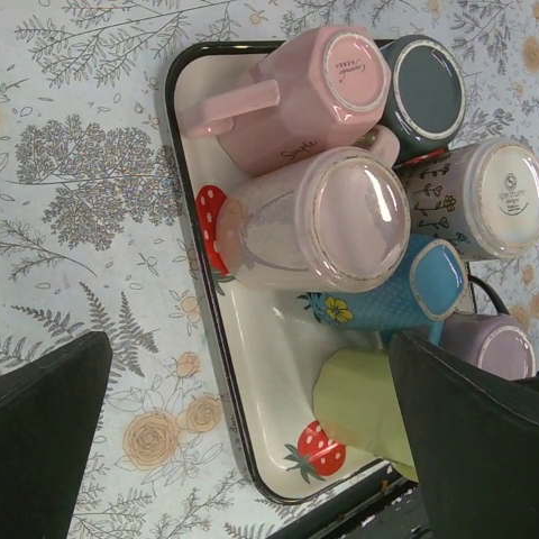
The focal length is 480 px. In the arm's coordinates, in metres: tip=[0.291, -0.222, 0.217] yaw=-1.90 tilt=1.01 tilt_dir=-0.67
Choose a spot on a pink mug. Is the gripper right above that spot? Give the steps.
Pink mug: pixel (304, 101)
Spot straight below the gripper: (115, 314)
Gap right in the picture: about 0.083 m
Gap up in the picture: about 0.125 m
Picture right, in the arm's axes = (cos(yaw), sin(yaw)) = (cos(-1.90), sin(-1.90)) = (-0.323, -0.946)
Picture up, in the arm's axes = (-sin(yaw), cos(yaw)) = (0.946, -0.323)
Move = gap right * picture right + gap up * picture up = 0.083 * (-0.323, -0.946) + 0.125 * (0.946, -0.323) = (0.091, -0.119) m
Goal = tip + move = (0.291, -0.222) + (0.091, -0.119) = (0.382, -0.341) m
Distance to move = sqrt(0.091^2 + (-0.119)^2) = 0.150 m
Lined up (within 0.02 m)? 0.150 >= 0.02, so no
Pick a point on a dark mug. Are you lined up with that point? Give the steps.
Dark mug: pixel (423, 112)
Spot straight below the gripper: (115, 314)
Gap right in the picture: about 0.191 m
Gap up in the picture: about 0.142 m
Picture right, in the arm's axes = (cos(yaw), sin(yaw)) = (cos(-1.90), sin(-1.90)) = (-0.323, -0.946)
Picture up, in the arm's axes = (-sin(yaw), cos(yaw)) = (0.946, -0.323)
Move = gap right * picture right + gap up * picture up = 0.191 * (-0.323, -0.946) + 0.142 * (0.946, -0.323) = (0.073, -0.227) m
Goal = tip + move = (0.291, -0.222) + (0.073, -0.227) = (0.364, -0.449) m
Distance to move = sqrt(0.073^2 + (-0.227)^2) = 0.238 m
Lined up (within 0.02 m)? 0.238 >= 0.02, so no
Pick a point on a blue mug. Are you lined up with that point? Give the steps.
Blue mug: pixel (413, 300)
Spot straight below the gripper: (115, 314)
Gap right in the picture: about 0.168 m
Gap up in the picture: about 0.010 m
Picture right, in the arm's axes = (cos(yaw), sin(yaw)) = (cos(-1.90), sin(-1.90)) = (-0.323, -0.946)
Picture up, in the arm's axes = (-sin(yaw), cos(yaw)) = (0.946, -0.323)
Move = gap right * picture right + gap up * picture up = 0.168 * (-0.323, -0.946) + 0.010 * (0.946, -0.323) = (-0.045, -0.162) m
Goal = tip + move = (0.291, -0.222) + (-0.045, -0.162) = (0.246, -0.384) m
Distance to move = sqrt((-0.045)^2 + (-0.162)^2) = 0.168 m
Lined up (within 0.02 m)? 0.168 >= 0.02, so no
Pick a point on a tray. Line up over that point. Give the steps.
Tray: pixel (275, 347)
Spot straight below the gripper: (115, 314)
Gap right in the picture: about 0.124 m
Gap up in the picture: about -0.028 m
Picture right, in the arm's axes = (cos(yaw), sin(yaw)) = (cos(-1.90), sin(-1.90)) = (-0.323, -0.946)
Picture up, in the arm's axes = (-sin(yaw), cos(yaw)) = (0.946, -0.323)
Move = gap right * picture right + gap up * picture up = 0.124 * (-0.323, -0.946) + (-0.028) * (0.946, -0.323) = (-0.067, -0.108) m
Goal = tip + move = (0.291, -0.222) + (-0.067, -0.108) = (0.224, -0.330) m
Distance to move = sqrt((-0.067)^2 + (-0.108)^2) = 0.127 m
Already lined up (within 0.02 m)? 0.127 >= 0.02, so no
